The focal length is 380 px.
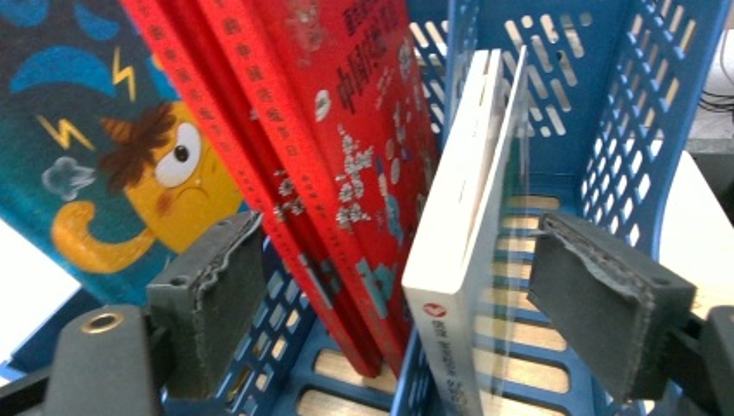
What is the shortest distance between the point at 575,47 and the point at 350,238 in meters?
0.206

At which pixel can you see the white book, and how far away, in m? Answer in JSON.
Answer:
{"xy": [468, 234], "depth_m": 0.118}

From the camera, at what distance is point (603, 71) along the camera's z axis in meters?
0.236

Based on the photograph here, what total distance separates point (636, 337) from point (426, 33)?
0.235 meters

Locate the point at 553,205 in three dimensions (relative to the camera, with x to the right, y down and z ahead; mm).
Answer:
(146, -3, 291)

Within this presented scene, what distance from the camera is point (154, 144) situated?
0.581ft

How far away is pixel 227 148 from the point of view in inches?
4.69

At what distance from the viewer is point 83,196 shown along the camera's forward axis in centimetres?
15.2

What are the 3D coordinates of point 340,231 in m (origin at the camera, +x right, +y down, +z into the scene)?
(-0.009, 0.008, 0.129)

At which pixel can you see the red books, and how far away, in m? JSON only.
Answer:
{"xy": [329, 156], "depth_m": 0.121}

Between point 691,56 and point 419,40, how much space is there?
6.43 inches

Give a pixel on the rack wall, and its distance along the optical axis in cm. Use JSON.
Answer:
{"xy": [644, 130], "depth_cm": 16.8}

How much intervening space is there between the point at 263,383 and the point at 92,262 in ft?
0.346

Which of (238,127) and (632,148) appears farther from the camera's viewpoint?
(632,148)

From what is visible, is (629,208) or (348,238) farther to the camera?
(629,208)

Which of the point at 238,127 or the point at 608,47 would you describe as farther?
the point at 608,47

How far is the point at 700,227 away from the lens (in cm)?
26.2

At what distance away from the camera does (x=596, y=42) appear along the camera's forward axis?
8.96 inches

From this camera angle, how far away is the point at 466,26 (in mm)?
178

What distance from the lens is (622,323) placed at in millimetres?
69
